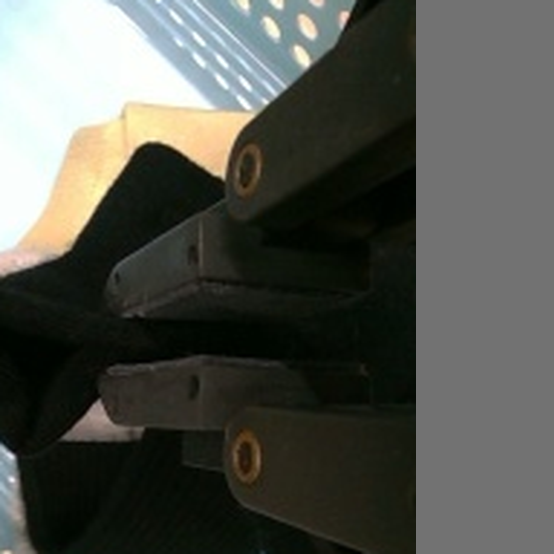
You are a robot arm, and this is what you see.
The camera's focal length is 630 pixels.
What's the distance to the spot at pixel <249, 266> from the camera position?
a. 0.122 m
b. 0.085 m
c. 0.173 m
b
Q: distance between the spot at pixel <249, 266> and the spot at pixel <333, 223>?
0.012 m
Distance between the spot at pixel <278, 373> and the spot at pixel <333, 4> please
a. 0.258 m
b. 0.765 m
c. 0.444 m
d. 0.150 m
d
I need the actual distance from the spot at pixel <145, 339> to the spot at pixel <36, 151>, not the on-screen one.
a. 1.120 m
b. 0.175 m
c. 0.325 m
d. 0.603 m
b
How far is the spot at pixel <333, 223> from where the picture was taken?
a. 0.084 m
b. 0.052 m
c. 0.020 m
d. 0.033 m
a
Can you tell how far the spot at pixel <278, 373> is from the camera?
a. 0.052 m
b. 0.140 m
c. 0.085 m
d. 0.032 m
c
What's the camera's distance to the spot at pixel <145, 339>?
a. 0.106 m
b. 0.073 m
a
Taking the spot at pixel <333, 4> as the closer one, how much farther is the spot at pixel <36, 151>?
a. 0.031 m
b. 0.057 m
b
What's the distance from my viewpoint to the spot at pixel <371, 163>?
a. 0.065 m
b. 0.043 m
a
